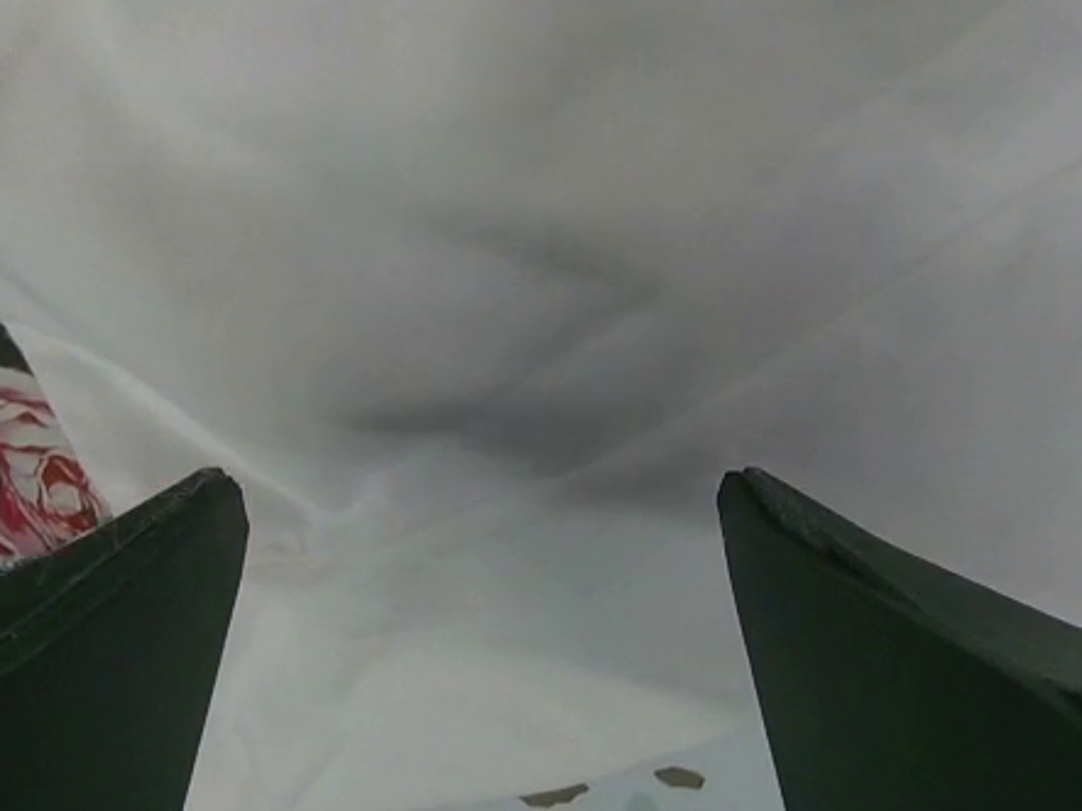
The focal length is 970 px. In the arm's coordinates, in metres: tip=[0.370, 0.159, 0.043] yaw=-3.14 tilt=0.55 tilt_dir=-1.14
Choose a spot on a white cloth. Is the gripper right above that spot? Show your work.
White cloth: pixel (463, 158)
Going straight down, the gripper lands at: (520, 416)
Offset right in the image ≈ -0.010 m
Offset up in the image ≈ 0.047 m
Image right, in the arm's axes = (cos(yaw), sin(yaw)) = (cos(-3.14), sin(-3.14)) = (-1.000, -0.002)
Image up, in the arm's axes = (-sin(yaw), cos(yaw)) = (0.002, -1.000)
Move = offset right × image right + offset up × image up = -0.010 × (-1.000, -0.002) + 0.047 × (0.002, -1.000) = (0.010, -0.047) m
New position = tip + move = (0.370, 0.159) + (0.010, -0.047) = (0.380, 0.112) m
Length of the move = √(0.010² + (-0.047)²) = 0.048 m
Lined up (within 0.02 m)? 0.048 ≥ 0.02, so no
